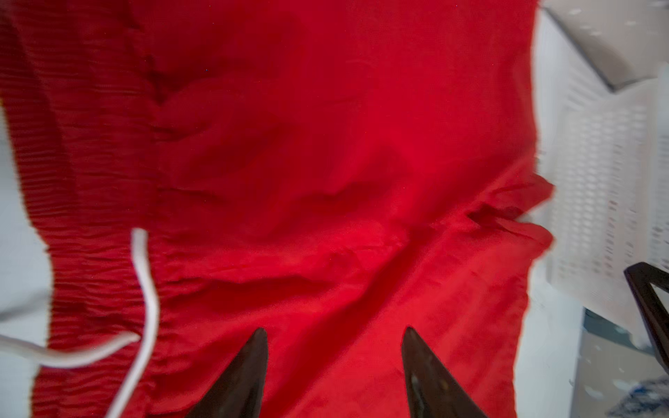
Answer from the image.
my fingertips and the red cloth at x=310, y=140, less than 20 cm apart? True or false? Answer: True
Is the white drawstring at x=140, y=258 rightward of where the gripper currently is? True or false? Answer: False
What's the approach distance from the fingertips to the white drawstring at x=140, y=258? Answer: 1.6 in along the approach axis.
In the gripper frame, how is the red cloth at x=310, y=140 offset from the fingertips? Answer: Go 0.6 in left, 2.0 in up and 4.4 in forward.
